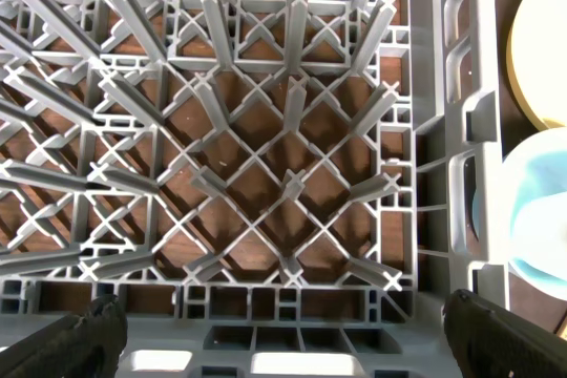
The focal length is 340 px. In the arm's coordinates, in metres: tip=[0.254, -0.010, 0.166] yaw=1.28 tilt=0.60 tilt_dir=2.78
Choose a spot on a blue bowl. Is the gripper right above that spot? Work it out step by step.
Blue bowl: at (551, 172)
Going straight down, the gripper lands at: (270, 263)
Gap right in the image ≈ 0.209 m
Gap up in the image ≈ 0.070 m
Image right, in the arm's axes = (cos(yaw), sin(yaw)) = (cos(1.28), sin(1.28)) = (0.287, 0.958)
Image up, in the arm's axes = (-sin(yaw), cos(yaw)) = (-0.958, 0.287)
Move = gap right × image right + gap up × image up = 0.209 × (0.287, 0.958) + 0.070 × (-0.958, 0.287) = (-0.007, 0.220) m
New position = tip + move = (0.254, -0.010) + (-0.007, 0.220) = (0.247, 0.210) m
Length of the move = √((-0.007)² + 0.220²) = 0.220 m
Lined up (within 0.02 m)? 0.220 ≥ 0.02, so no
